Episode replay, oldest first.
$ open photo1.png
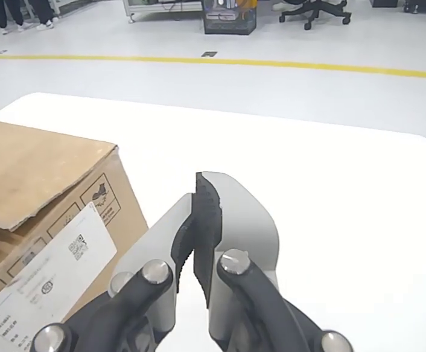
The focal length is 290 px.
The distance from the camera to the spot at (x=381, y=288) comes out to 30.4 cm.
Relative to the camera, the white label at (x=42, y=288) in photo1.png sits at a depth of 21.2 cm.
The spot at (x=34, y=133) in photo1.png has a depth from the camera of 29.6 cm.
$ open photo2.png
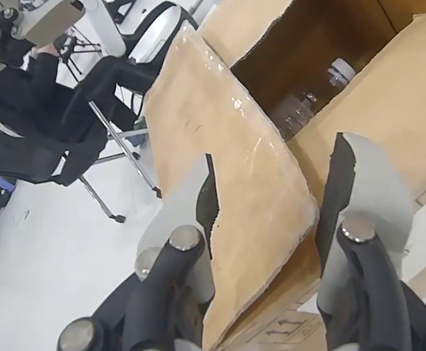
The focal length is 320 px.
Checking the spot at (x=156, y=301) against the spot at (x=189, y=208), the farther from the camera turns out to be the spot at (x=189, y=208).
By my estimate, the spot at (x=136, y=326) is 7.0 cm from the camera.
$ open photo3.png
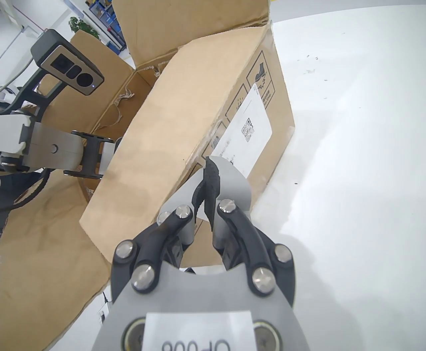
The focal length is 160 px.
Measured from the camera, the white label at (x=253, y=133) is 16.1 cm away.
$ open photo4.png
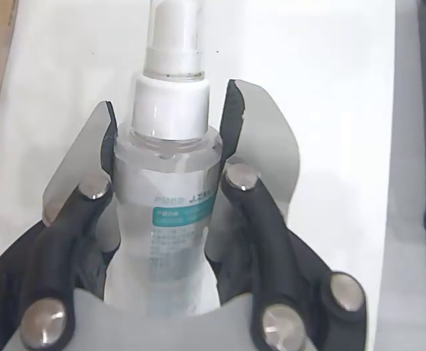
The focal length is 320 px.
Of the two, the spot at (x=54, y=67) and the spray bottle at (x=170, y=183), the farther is the spot at (x=54, y=67).
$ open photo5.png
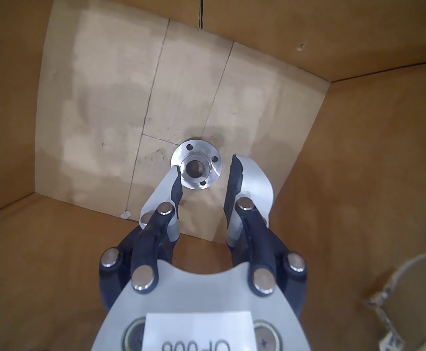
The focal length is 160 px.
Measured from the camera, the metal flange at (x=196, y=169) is 17.5 cm away.
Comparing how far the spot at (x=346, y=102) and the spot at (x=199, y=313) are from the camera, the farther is the spot at (x=346, y=102).
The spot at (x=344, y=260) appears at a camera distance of 9.9 cm.
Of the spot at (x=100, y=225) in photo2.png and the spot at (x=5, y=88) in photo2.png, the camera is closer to the spot at (x=5, y=88) in photo2.png.
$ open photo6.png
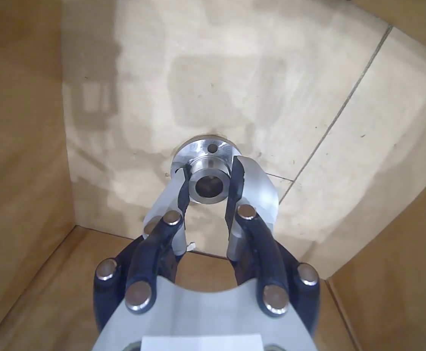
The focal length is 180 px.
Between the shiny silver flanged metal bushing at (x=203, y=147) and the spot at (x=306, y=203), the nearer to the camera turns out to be the shiny silver flanged metal bushing at (x=203, y=147).
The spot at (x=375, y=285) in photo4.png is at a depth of 17.7 cm.
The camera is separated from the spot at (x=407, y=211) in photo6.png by 15.9 cm.
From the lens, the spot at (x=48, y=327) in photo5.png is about 8.8 cm away.
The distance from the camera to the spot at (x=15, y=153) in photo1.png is 27.0 cm.
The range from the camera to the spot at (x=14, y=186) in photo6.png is 9.1 cm.
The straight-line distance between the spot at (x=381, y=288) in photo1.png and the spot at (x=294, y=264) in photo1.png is 9.4 cm.
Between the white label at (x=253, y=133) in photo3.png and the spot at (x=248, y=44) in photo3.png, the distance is 7.7 cm.
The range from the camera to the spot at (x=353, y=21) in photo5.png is 7.7 cm.
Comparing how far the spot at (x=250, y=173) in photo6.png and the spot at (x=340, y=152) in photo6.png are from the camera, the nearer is the spot at (x=250, y=173) in photo6.png.
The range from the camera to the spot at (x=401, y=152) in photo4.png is 77.6 cm.
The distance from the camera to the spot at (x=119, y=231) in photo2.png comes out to 220.4 cm.
